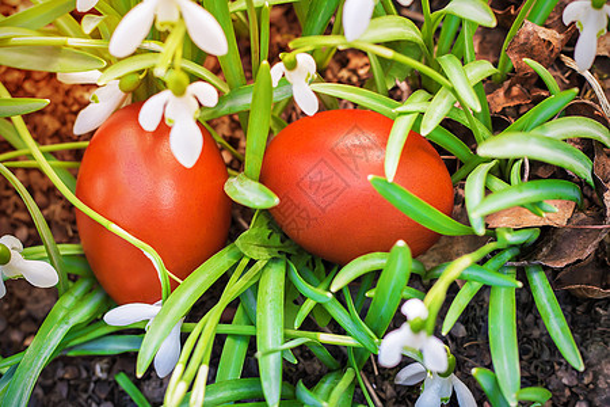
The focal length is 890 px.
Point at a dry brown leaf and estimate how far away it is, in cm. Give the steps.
Location: (532, 219)
Endpoints: (487, 221), (572, 212)
Span in the image = sqrt((572 - 487)**2 + (221 - 212)**2) = 85 px
Physical span ~ 2.5 cm
Distance from the camera = focal length * physical span / span in the image = 890 * 2.5 / 85 = 26.2 cm
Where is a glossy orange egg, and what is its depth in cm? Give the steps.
Location: (149, 205)
Endpoints: (140, 103), (156, 300)
Span in the image = sqrt((156 - 140)**2 + (300 - 103)**2) = 198 px
Physical span ~ 5.9 cm
Distance from the camera = focal length * physical span / span in the image = 890 * 5.9 / 198 = 26.5 cm
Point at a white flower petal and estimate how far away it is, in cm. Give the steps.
Location: (130, 314)
Endpoints: (105, 319), (160, 308)
Span in the image = sqrt((160 - 105)**2 + (319 - 308)**2) = 56 px
Physical span ~ 1.6 cm
Distance from the camera = focal length * physical span / span in the image = 890 * 1.6 / 56 = 25.4 cm
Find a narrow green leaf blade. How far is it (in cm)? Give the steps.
Location: (258, 122)
Endpoints: (252, 179), (266, 61)
Span in the image = sqrt((266 - 252)**2 + (179 - 61)**2) = 119 px
Physical span ~ 3.4 cm
Distance from the camera = focal length * physical span / span in the image = 890 * 3.4 / 119 = 25.4 cm
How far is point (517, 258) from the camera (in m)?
0.27
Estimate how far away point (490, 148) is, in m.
0.24
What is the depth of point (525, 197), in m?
0.24
